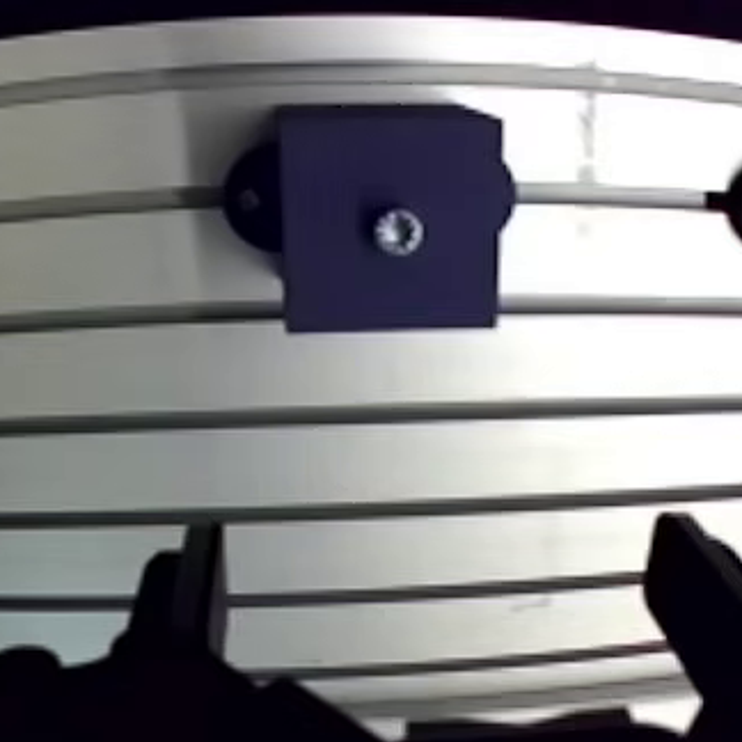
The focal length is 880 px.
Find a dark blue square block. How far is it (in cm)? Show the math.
Pixel: (401, 159)
Opposite edges: (283, 220), (510, 212)
Span in pixels = √((510 − 283)² + (220 − 212)²) = 227 px
Actual span ≈ 7.7 cm
Depth = focal length × actual span / span in pixels = 880 × 7.7 / 227 = 29.9 cm
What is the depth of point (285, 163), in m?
0.276
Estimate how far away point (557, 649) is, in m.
0.457
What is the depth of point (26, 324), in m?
0.378
